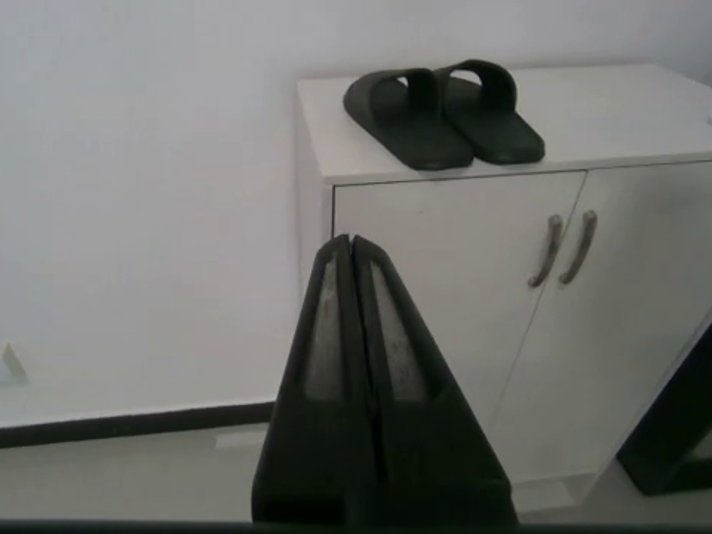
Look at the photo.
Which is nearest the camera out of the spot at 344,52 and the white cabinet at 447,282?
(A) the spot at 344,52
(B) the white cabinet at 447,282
B
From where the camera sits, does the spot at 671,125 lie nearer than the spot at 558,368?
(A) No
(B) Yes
B
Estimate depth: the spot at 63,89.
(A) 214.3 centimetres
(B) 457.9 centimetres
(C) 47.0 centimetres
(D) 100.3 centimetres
C
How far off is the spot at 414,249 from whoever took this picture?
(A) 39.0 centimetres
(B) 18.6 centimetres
A
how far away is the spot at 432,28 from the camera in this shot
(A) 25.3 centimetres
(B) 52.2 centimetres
B
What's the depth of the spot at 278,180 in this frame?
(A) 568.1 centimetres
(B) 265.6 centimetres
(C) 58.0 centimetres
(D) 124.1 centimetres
C
